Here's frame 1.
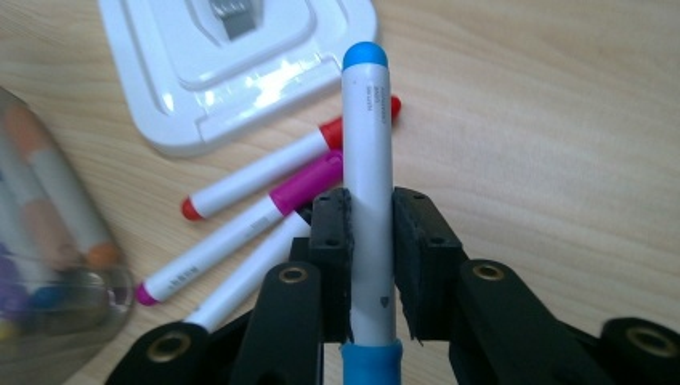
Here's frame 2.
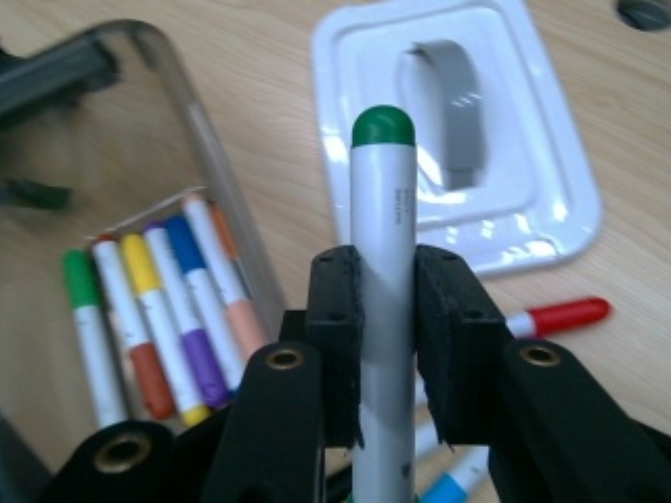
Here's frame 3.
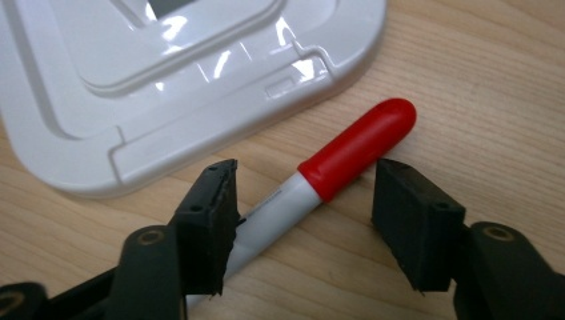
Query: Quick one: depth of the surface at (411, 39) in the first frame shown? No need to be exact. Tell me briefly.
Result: Depth: 219 millimetres.
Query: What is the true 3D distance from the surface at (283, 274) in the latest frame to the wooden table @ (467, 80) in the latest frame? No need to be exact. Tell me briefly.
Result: Just about 106 millimetres.
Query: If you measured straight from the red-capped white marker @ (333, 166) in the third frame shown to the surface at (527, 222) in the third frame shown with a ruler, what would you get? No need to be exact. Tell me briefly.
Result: Around 75 millimetres, point to point.
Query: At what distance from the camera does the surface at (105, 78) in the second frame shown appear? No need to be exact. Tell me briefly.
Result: Close to 246 millimetres.
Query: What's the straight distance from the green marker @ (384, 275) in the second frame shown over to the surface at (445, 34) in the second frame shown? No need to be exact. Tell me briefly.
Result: Around 314 millimetres, point to point.
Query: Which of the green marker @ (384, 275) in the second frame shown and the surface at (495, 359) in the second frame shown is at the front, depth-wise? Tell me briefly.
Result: the surface at (495, 359) in the second frame shown
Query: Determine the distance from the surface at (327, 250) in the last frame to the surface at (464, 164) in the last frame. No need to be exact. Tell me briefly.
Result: That's roughly 62 millimetres.
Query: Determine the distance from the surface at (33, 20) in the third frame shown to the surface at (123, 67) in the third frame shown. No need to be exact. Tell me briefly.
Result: I get 52 millimetres.
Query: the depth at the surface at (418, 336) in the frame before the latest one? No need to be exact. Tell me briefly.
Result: That's 97 millimetres.
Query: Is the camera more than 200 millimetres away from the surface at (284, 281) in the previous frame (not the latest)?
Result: yes
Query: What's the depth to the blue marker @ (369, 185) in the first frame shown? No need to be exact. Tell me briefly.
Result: Roughly 97 millimetres from the viewpoint.
